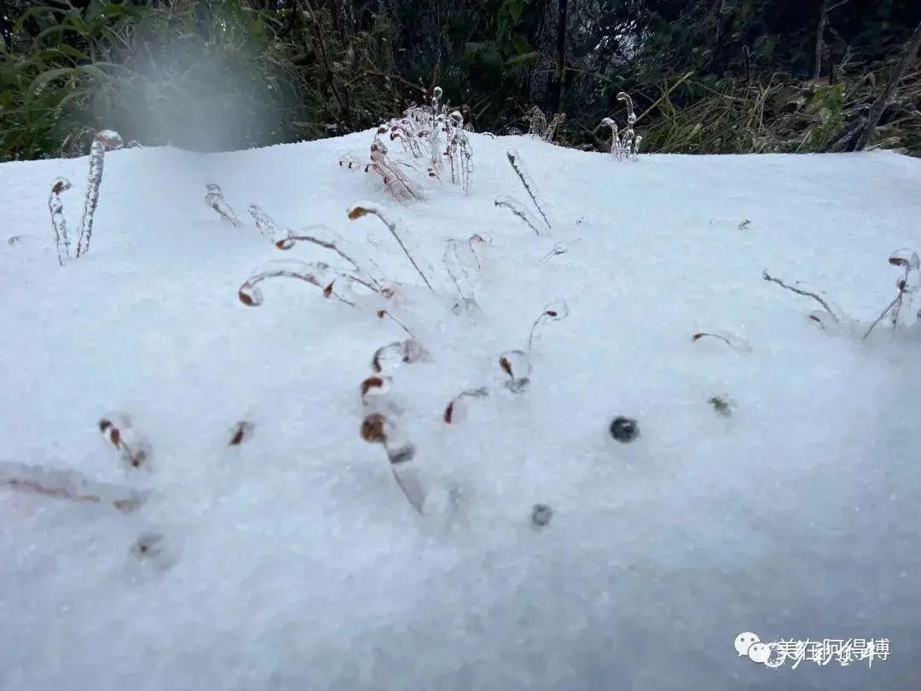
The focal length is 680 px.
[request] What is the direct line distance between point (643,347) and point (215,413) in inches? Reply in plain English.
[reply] The distance separating point (643,347) and point (215,413) is roughly 4.7 in.
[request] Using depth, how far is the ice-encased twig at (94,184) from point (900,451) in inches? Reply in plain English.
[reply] As the crow flies, the ice-encased twig at (94,184) to point (900,451) is 10.3 in.
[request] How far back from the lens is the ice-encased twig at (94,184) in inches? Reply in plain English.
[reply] From the look of it, the ice-encased twig at (94,184) is 9.5 in from the camera.
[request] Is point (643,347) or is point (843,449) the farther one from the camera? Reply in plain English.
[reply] As for point (643,347) and point (843,449), the farther away is point (643,347).
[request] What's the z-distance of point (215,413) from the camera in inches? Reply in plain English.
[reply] The z-distance from the camera to point (215,413) is 6.9 in.
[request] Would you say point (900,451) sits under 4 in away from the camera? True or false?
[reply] False
